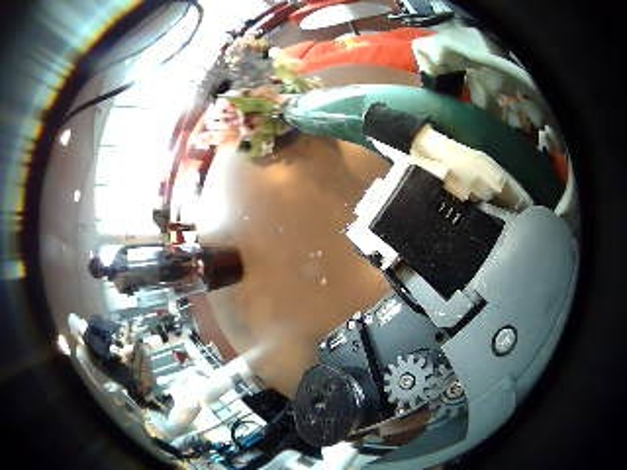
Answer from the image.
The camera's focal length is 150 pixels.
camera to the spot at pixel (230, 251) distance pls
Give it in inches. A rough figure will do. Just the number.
13

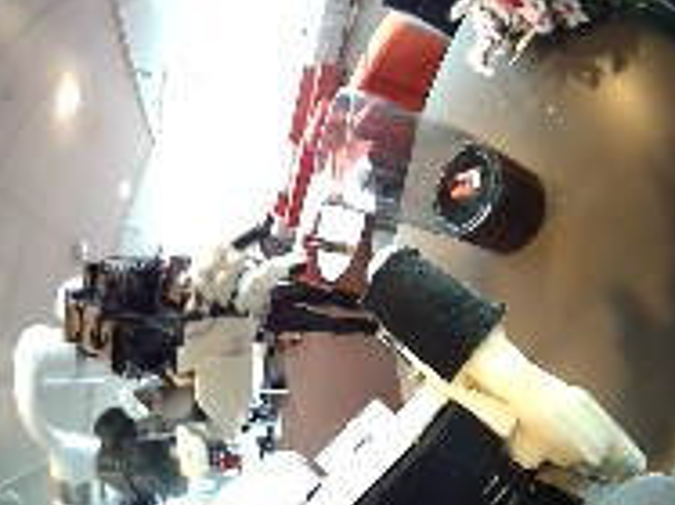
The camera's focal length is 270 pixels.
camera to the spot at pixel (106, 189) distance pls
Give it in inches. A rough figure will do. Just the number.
100

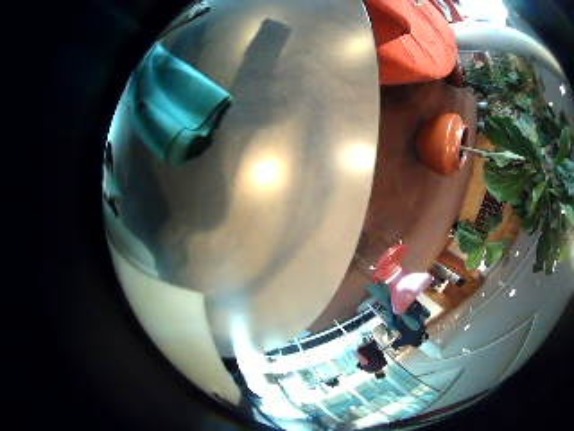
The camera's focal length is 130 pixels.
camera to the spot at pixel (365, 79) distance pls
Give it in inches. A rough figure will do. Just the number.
3

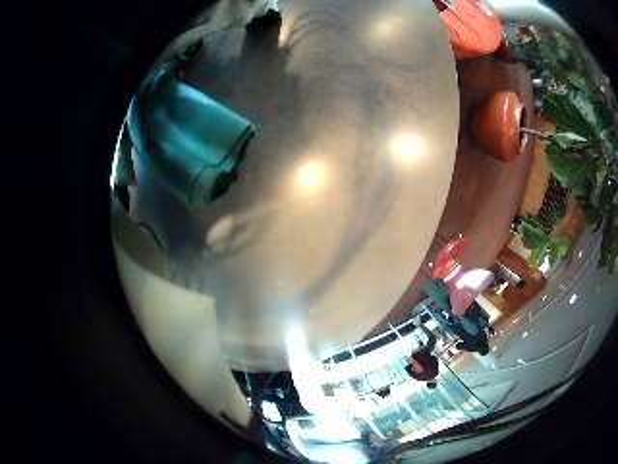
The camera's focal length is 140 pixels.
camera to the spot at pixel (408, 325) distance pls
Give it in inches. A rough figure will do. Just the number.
101

